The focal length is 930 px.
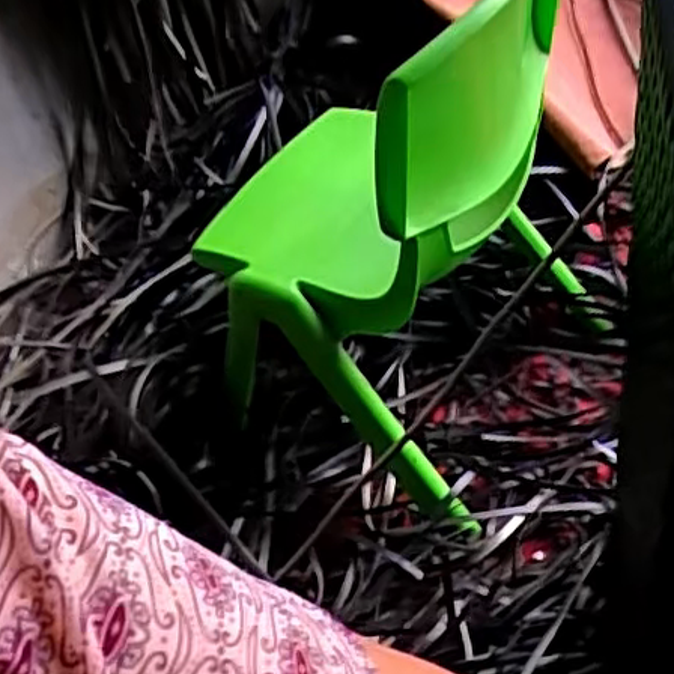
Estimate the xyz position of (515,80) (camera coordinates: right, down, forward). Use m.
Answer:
(0.140, -0.201, 0.730)

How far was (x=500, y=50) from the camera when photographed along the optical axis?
68.7 centimetres

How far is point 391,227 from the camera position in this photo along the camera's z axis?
2.434 ft

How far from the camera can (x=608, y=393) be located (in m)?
1.076

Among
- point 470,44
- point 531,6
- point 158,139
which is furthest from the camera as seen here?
point 158,139

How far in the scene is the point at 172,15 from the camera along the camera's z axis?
1.462m

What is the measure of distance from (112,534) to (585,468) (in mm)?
852

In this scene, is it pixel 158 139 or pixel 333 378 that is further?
pixel 158 139

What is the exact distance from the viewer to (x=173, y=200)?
55.83 inches

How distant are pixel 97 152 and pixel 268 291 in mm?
717

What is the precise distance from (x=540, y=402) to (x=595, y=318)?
127 mm

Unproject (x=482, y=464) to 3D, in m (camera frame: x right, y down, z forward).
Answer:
(0.158, 0.138, 0.995)

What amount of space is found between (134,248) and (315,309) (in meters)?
0.546

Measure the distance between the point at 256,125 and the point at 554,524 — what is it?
765mm

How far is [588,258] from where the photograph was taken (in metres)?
1.259

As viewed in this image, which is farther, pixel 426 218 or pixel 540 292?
pixel 540 292

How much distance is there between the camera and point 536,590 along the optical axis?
89.1 centimetres

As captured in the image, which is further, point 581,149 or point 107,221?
point 107,221

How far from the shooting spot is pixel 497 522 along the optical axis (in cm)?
91.6

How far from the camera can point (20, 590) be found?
186 mm

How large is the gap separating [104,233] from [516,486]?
912 millimetres

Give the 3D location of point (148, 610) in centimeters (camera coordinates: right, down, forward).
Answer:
(-4.1, 6.0, 20.3)

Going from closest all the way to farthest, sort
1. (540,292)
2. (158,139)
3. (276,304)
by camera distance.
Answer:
(276,304)
(540,292)
(158,139)
